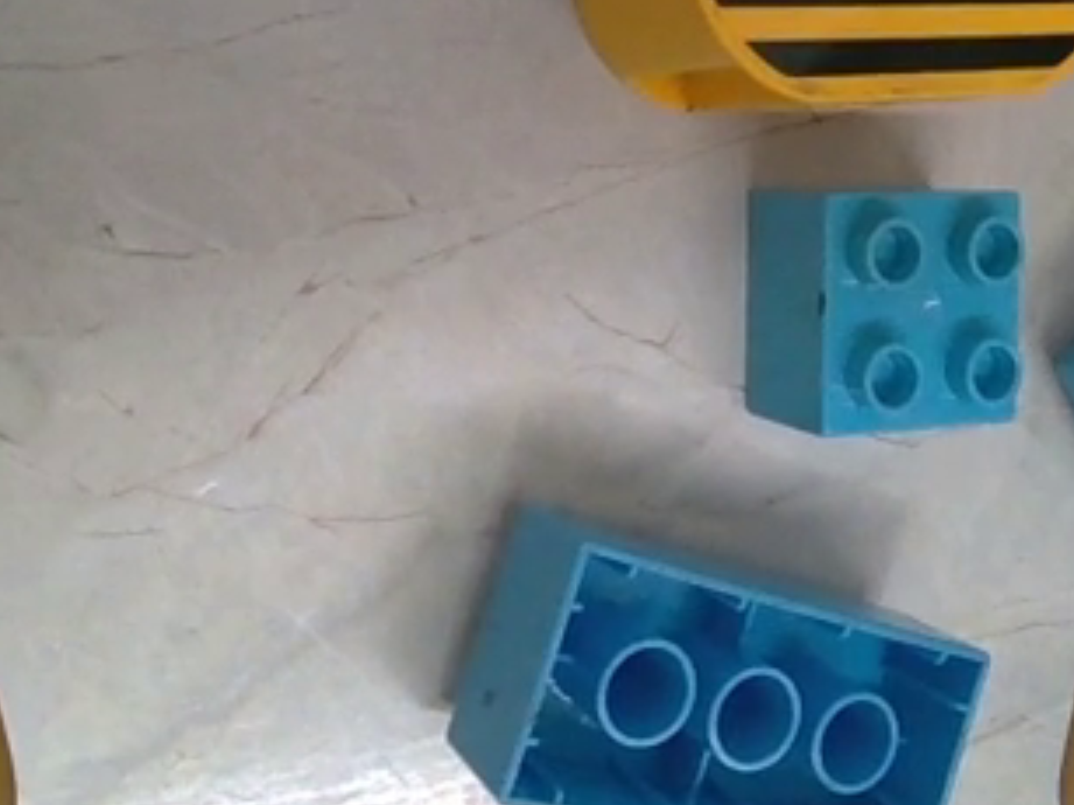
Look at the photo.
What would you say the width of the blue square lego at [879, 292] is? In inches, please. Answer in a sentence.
From the image, the width of the blue square lego at [879, 292] is estimated at 1.4 in.
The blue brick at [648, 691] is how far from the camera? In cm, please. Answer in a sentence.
Along the camera's viewing axis, the blue brick at [648, 691] is 16.9 cm out.
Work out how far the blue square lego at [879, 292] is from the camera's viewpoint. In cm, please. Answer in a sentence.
The depth of the blue square lego at [879, 292] is 17.8 cm.
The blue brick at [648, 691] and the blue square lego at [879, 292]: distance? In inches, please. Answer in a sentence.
Taking depth into account, the blue brick at [648, 691] and the blue square lego at [879, 292] are 2.3 in apart.
